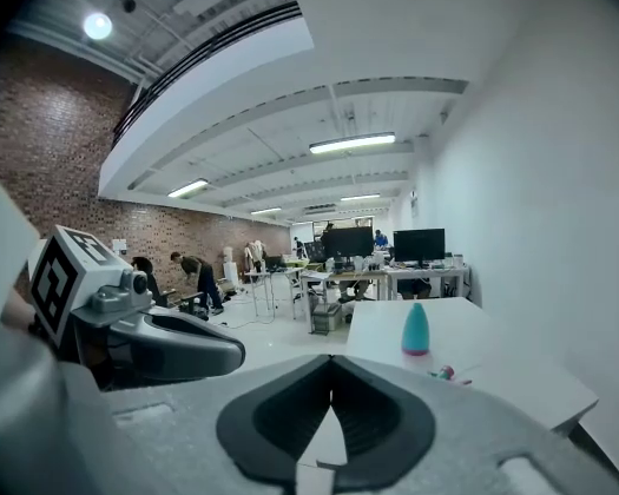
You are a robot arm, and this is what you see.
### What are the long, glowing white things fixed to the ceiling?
Ceiling lights

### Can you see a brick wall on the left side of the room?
Yes, there is.

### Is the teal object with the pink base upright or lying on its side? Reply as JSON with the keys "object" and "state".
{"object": "teal object with pink base", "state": "upright"}

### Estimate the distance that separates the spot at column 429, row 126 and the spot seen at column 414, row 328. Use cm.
314 centimeters

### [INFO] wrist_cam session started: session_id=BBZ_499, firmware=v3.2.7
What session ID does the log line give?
BBZ_499

